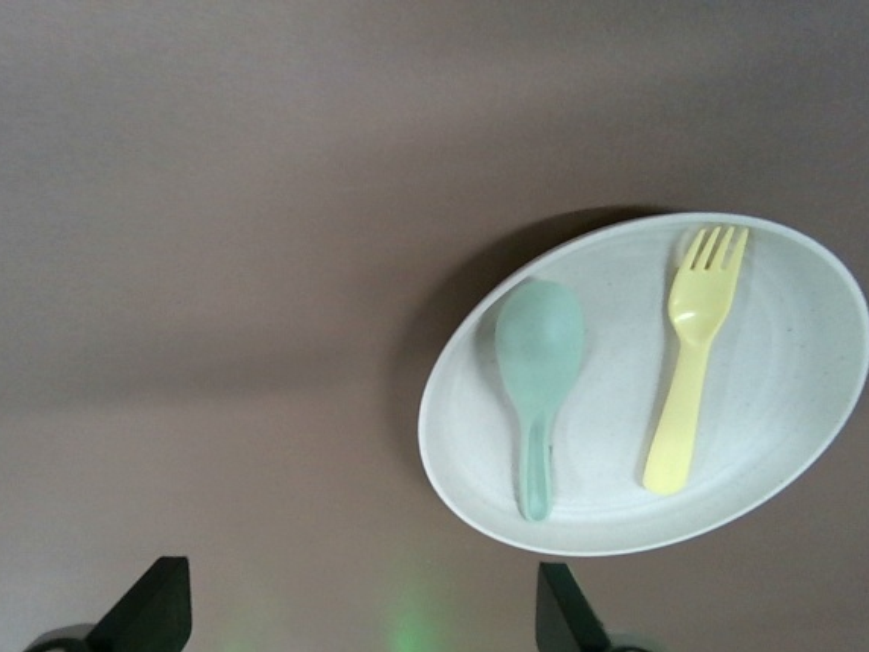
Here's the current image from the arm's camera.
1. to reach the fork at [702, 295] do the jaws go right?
Yep.
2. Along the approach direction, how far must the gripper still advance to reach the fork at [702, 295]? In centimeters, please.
9.2cm.
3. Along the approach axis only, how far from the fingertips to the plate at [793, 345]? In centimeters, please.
11.1cm.
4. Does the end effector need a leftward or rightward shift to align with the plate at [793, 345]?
Right.
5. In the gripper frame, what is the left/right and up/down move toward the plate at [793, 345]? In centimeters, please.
19.1cm right, then 6.5cm up.
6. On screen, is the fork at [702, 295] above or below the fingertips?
Above.
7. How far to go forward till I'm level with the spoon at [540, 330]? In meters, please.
0.089m.
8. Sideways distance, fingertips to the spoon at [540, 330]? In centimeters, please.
6.8cm right.
